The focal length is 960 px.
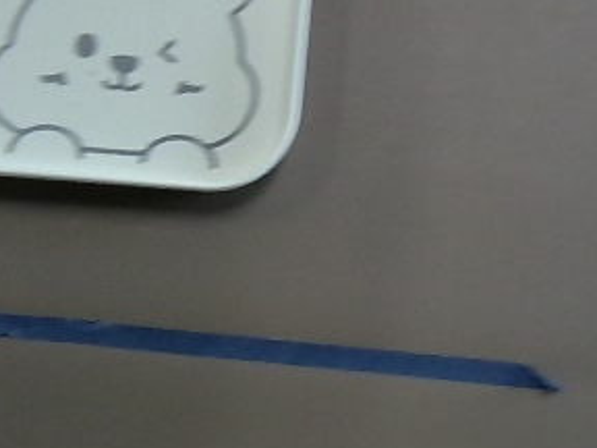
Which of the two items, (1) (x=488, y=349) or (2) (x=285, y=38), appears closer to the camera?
(1) (x=488, y=349)

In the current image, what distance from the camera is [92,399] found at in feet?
1.272

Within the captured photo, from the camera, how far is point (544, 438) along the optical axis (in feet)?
1.242

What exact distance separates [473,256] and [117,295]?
14.7 centimetres

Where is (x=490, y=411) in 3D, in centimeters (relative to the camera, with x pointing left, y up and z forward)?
(-7.7, -7.6, 38.1)

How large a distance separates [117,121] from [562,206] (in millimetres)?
190

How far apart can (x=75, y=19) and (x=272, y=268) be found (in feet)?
0.447

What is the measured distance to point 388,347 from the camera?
1.271 ft

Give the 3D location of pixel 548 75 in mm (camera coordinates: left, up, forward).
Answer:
(-106, 63, 406)

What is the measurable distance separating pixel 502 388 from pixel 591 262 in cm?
6.4

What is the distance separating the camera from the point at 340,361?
15.24 inches

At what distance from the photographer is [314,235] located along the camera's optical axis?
39.7cm

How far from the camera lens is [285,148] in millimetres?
395

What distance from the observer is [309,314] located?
39.1 cm

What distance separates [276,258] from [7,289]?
0.362ft

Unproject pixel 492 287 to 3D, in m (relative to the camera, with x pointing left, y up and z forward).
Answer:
(-0.080, -0.026, 0.390)

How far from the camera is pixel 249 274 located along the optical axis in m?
0.395

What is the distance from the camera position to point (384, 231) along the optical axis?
0.396 m

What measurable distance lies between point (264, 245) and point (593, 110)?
0.151 meters
